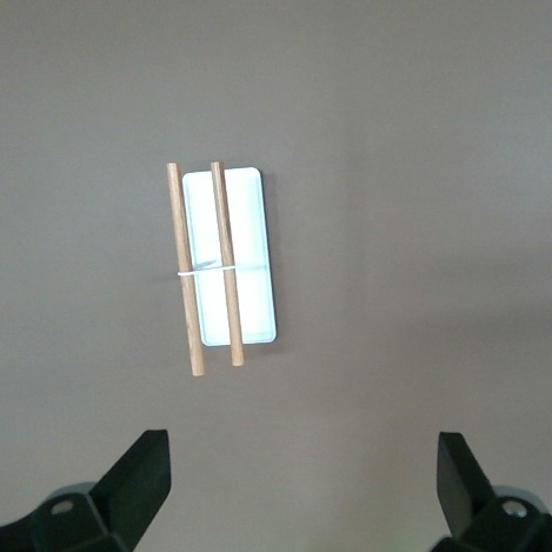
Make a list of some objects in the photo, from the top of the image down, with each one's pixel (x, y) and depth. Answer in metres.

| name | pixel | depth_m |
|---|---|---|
| wooden stick | [217, 168] | 0.512 |
| wooden stick | [174, 179] | 0.490 |
| white plastic tray | [250, 243] | 0.618 |

